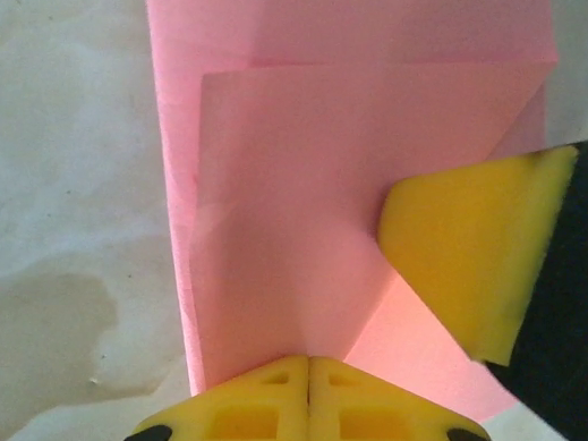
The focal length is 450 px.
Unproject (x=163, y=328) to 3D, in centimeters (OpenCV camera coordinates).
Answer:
(-2.3, 1.9, 8.1)

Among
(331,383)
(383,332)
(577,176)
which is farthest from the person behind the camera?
(383,332)

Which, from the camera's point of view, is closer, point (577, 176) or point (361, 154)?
point (577, 176)

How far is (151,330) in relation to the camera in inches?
3.15

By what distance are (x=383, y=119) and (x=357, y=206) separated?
18 millimetres

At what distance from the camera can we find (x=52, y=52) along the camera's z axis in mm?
66

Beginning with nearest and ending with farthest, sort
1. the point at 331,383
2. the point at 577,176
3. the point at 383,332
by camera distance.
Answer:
the point at 577,176, the point at 331,383, the point at 383,332

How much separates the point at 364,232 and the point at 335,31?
4.0cm

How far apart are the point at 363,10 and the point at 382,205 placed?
0.126ft

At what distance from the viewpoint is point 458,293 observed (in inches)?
2.77

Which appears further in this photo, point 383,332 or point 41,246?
point 383,332

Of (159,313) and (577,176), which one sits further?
(159,313)

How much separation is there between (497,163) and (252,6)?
48 millimetres

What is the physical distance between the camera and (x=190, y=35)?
0.238 feet

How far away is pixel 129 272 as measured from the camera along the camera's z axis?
7.7 centimetres

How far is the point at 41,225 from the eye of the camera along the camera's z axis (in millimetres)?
70

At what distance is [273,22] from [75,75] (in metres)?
0.03

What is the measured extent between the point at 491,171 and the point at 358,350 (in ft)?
0.17

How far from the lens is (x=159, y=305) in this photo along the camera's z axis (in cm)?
8.0

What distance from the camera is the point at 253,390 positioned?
0.07 m

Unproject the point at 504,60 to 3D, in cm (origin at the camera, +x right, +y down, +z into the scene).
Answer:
(5.0, -3.8, 10.4)

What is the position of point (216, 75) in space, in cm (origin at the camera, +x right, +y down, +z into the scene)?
(-1.3, -2.4, 7.4)

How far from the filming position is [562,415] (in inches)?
2.31
